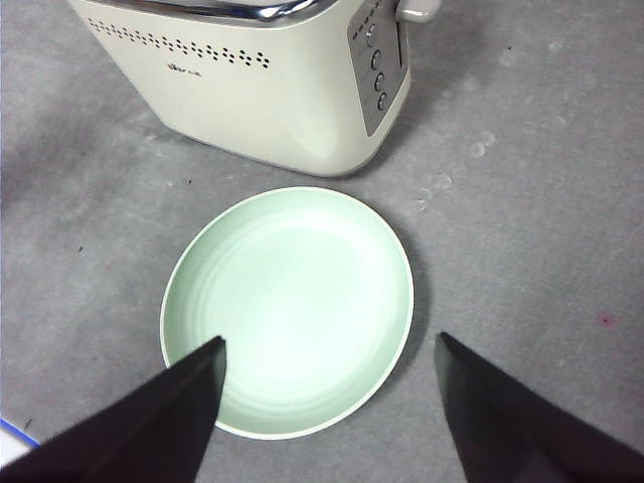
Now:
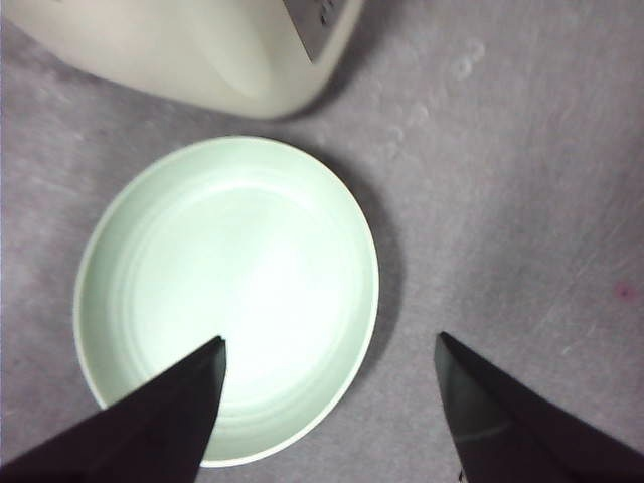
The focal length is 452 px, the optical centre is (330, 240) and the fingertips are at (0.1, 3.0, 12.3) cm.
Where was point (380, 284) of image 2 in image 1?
[414, 303]
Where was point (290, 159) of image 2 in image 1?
[346, 205]
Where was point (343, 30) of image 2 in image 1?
[392, 115]
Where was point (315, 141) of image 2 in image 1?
[362, 196]
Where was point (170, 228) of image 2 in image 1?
[242, 255]
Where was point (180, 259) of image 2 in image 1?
[247, 279]
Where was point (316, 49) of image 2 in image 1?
[372, 126]
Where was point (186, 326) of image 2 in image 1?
[247, 332]
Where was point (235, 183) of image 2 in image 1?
[298, 222]
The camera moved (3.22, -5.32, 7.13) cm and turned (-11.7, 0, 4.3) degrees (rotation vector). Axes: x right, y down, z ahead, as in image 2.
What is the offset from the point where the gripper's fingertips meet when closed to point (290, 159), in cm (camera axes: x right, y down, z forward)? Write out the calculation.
Match in image 1: (346, 205)
Lens distortion: small
With the camera's turn undone = (346, 205) rotated by (11.7, 0, -4.3) degrees = (340, 108)
Parallax in y = 108 - 159 = -51 px
Pixels from centre = 108 - 240 = -132 px
Depth = (focal length × move down - pixels from centre × move ahead) / parallax = (452 × (-5.32) - (-132) × 7.13) / (-51) = (-2404.64 - (-941.16)) / (-51) = -1463.48 / (-51) = 28.7 cm
Right of the camera = (x - centre x) × depth / focal length = (290 - 330) × 28.7 / 452 = -2.5 cm
Down from the camera = (y - centre y) × depth / focal length = (159 - 240) × 28.7 / 452 = -5.1 cm
From the fingertips = (right, down, depth) - fingertips = (-2.5, -5.1, 28.7) - (0.1, 3.0, 12.3) = (-2.6, -8.1, 16.4) cm
Between the fingers? no
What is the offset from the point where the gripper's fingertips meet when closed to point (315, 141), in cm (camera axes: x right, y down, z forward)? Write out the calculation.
Match in image 1: (362, 196)
Lens distortion: small
With the camera's turn undone = (362, 196) rotated by (11.7, 0, -4.3) degrees = (356, 97)
Parallax in y = 97 - 141 = -44 px
Pixels from centre = 97 - 240 = -143 px
Depth = (focal length × move down - pixels from centre × move ahead) / parallax = (452 × (-5.32) - (-143) × 7.13) / (-44) = (-2404.64 - (-1019.59)) / (-44) = -1385.05 / (-44) = 31.5 cm
Right of the camera = (x - centre x) × depth / focal length = (315 - 330) × 31.5 / 452 = -1.0 cm
Down from the camera = (y - centre y) × depth / focal length = (141 - 240) × 31.5 / 452 = -6.9 cm
From the fingertips = (right, down, depth) - fingertips = (-1.0, -6.9, 31.5) - (0.1, 3.0, 12.3) = (-1.1, -9.9, 19.2) cm
Between the fingers? no
